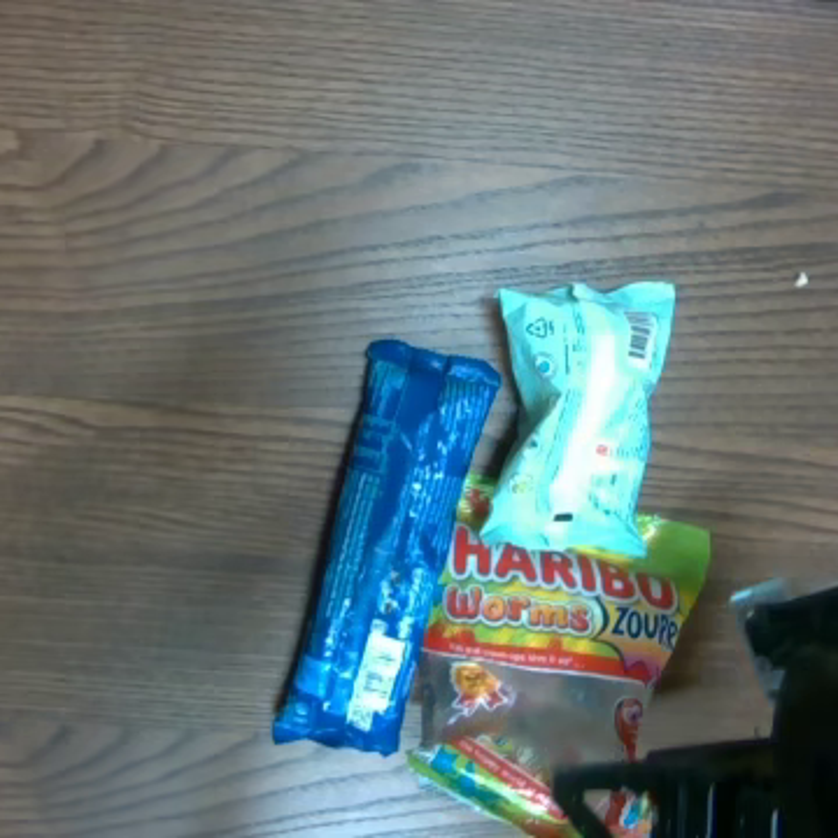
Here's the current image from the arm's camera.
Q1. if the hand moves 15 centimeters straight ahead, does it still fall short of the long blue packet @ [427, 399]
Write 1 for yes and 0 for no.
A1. 1

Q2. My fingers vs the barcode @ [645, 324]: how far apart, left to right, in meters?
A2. 0.125 meters right, approximately.

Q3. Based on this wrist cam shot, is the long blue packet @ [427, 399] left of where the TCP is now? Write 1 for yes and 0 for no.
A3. 0

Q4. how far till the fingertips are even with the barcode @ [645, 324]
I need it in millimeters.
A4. 253 millimeters ahead.

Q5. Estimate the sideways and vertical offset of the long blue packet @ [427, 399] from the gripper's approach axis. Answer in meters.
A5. You'd move 0.027 meters right and 0.070 meters down.

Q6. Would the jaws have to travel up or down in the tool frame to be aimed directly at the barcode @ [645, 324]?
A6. It's down.

